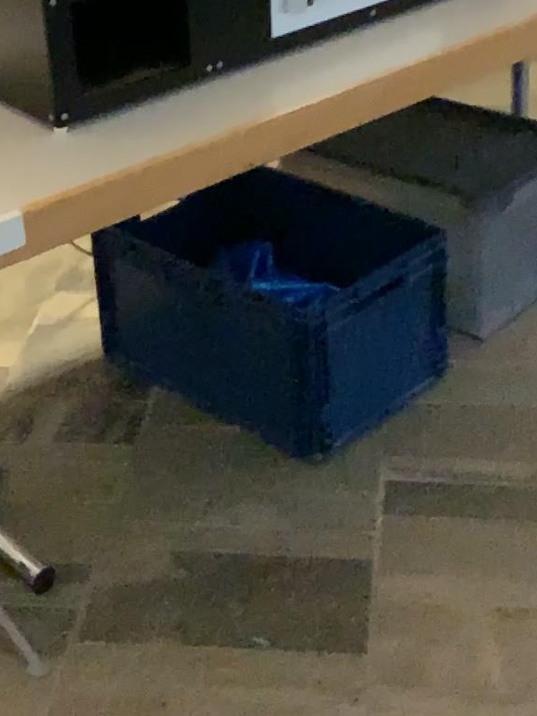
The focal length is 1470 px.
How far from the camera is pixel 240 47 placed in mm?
2294

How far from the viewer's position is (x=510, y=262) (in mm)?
2991

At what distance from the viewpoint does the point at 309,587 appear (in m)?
2.38

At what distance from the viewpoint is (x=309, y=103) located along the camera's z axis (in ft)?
7.28

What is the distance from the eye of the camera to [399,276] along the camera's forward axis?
106 inches

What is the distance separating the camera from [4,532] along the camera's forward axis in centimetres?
251

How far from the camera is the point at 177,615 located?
233 cm

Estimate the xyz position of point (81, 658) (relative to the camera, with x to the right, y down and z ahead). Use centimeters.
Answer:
(-28, 44, 226)

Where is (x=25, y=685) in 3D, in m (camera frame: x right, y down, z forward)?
(-0.35, 0.47, 2.21)

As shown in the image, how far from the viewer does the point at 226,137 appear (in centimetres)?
212

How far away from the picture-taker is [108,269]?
2862 mm
